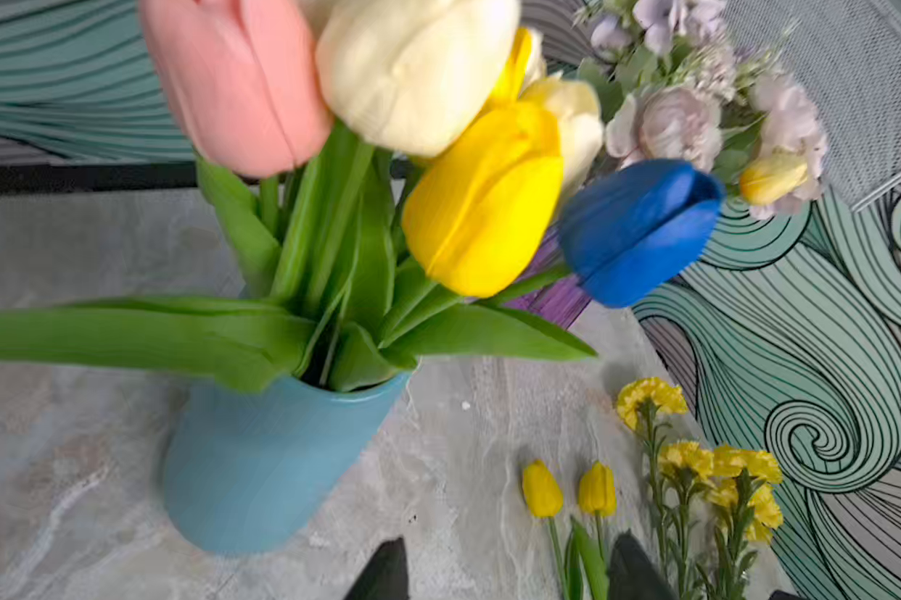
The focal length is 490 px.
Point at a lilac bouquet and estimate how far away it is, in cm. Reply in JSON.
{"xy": [702, 101], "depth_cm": 27.1}
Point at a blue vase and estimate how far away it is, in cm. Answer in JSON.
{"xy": [262, 452], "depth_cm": 20.4}
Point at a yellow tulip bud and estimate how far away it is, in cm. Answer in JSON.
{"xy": [542, 494], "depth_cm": 43.0}
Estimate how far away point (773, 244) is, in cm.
60.1
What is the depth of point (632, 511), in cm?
50.2
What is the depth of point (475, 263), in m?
0.113
